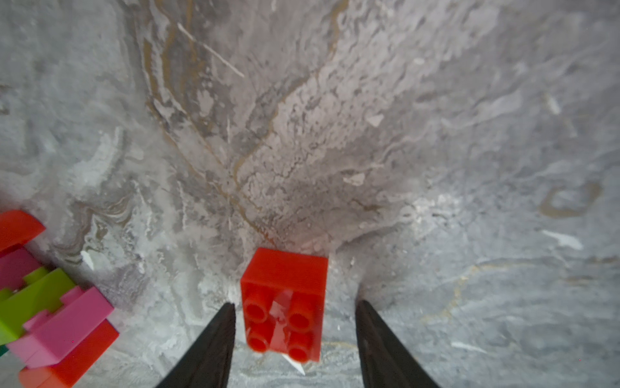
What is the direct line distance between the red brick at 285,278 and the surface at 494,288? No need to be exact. 0.08 metres
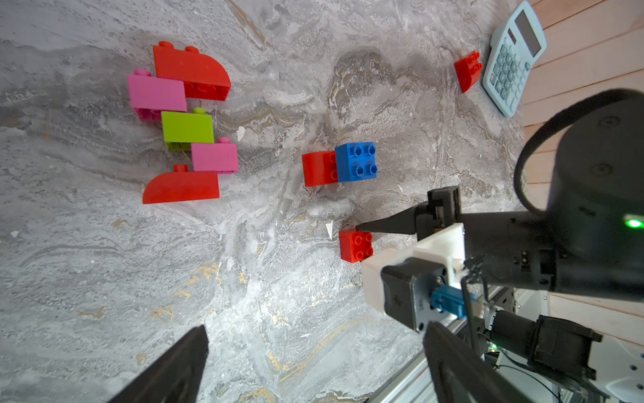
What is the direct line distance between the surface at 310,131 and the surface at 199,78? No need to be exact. 0.11 metres
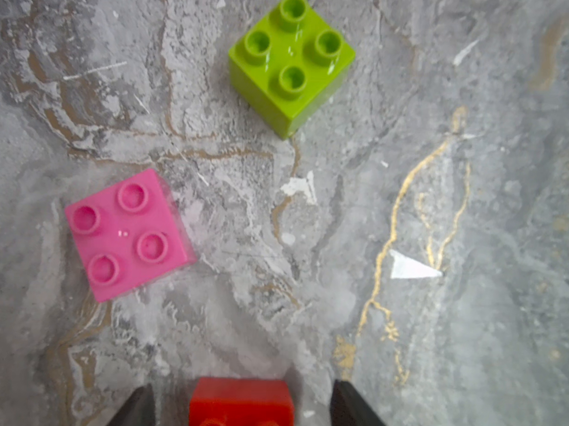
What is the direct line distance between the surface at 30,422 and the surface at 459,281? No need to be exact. 0.16 metres
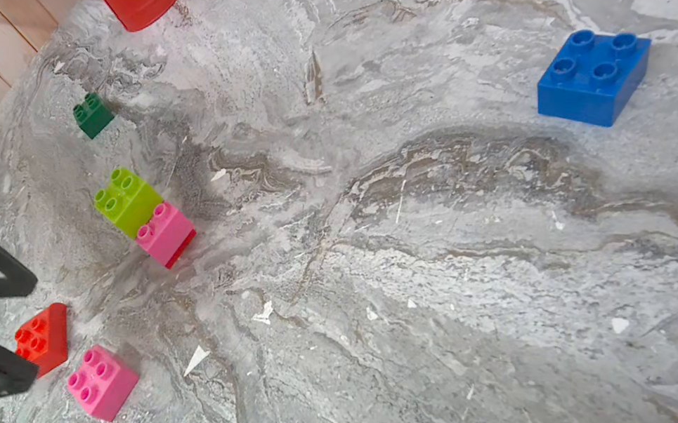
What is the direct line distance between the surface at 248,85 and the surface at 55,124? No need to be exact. 0.27 metres
